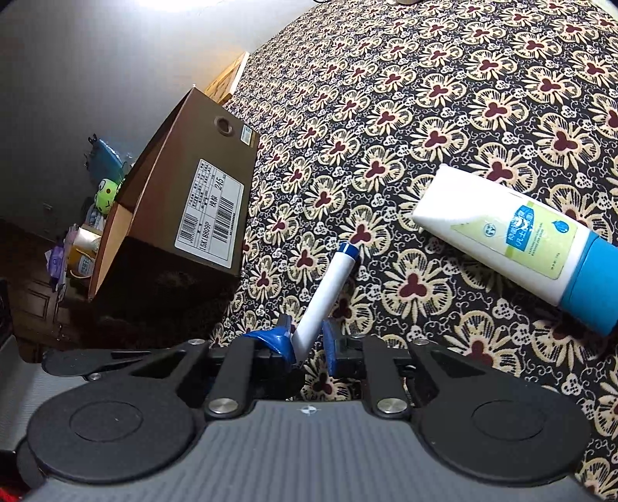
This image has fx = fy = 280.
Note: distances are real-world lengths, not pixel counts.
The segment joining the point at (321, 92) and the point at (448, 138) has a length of 177 mm.
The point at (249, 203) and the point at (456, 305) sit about 235 mm from each other.
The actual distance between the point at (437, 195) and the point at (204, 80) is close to 748 mm.
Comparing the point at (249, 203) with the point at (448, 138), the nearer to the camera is the point at (448, 138).
